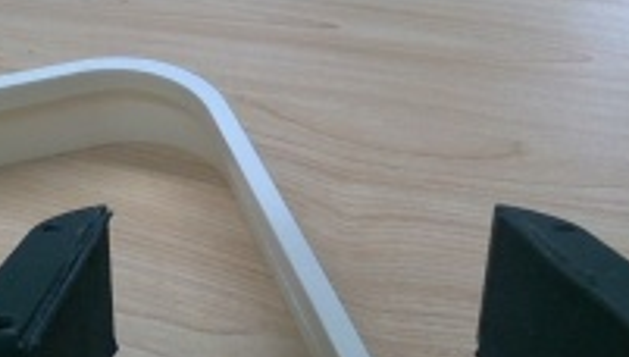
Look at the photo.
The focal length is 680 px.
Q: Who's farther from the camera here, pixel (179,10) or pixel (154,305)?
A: Pixel (179,10)
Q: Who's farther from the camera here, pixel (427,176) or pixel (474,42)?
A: Pixel (474,42)
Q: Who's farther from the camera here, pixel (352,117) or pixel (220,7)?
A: Pixel (220,7)
